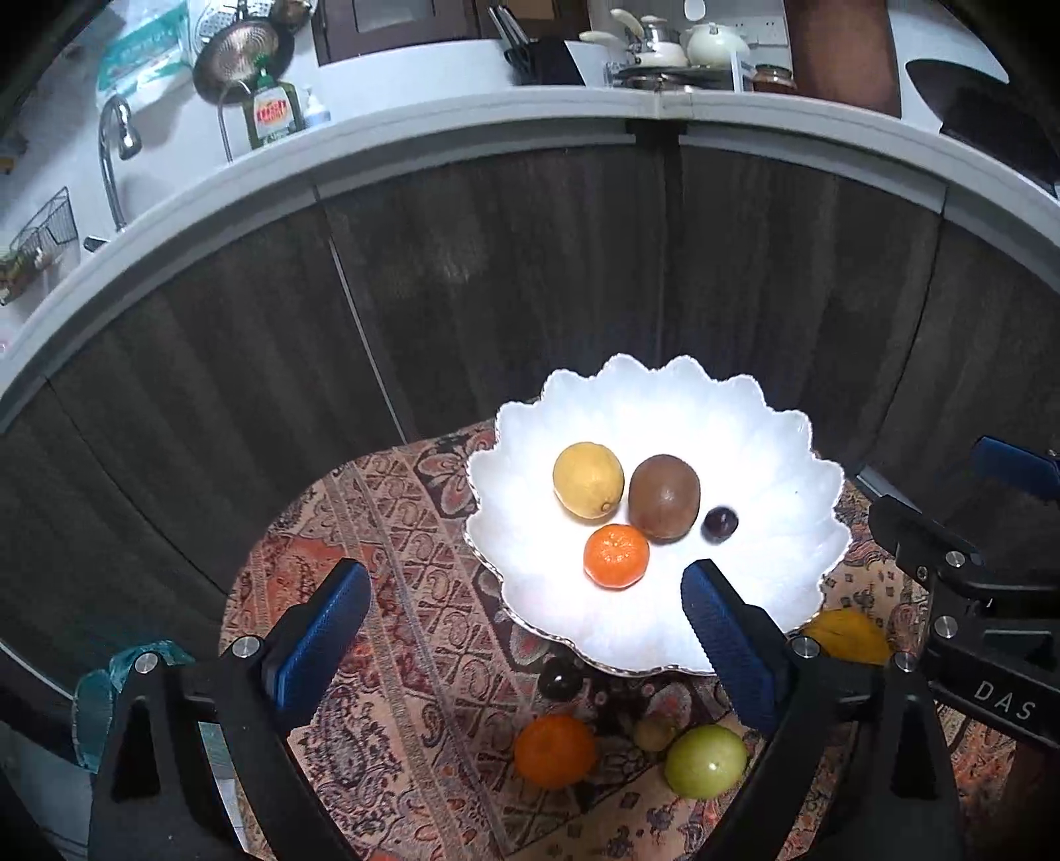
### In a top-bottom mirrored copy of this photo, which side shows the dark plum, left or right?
right

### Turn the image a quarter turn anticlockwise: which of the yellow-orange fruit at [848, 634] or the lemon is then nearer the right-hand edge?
the yellow-orange fruit

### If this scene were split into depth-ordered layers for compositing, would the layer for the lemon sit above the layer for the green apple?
no

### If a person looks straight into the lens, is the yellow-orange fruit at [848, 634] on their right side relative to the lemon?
no

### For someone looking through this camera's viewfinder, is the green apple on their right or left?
right

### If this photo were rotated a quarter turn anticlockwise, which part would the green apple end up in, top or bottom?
top

